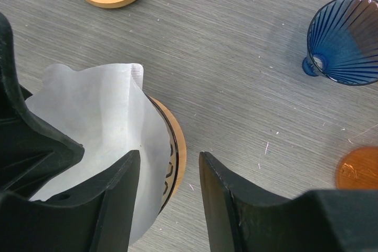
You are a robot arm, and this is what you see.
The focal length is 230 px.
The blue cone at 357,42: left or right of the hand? My answer: right.
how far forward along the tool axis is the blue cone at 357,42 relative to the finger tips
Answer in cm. About 16.3 cm.
